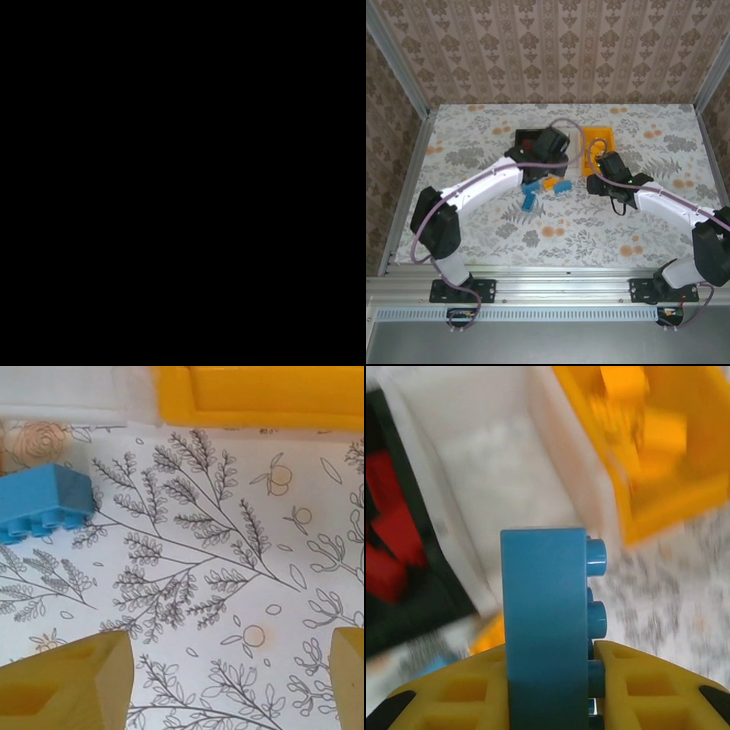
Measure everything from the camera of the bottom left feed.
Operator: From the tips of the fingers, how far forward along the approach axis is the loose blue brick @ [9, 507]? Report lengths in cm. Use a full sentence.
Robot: Moving straight along its axis, the tool tip reaches the level of the loose blue brick @ [9, 507] after 9 centimeters.
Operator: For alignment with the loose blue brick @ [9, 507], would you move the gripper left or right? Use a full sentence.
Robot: To center on the loose blue brick @ [9, 507], the arm must translate left.
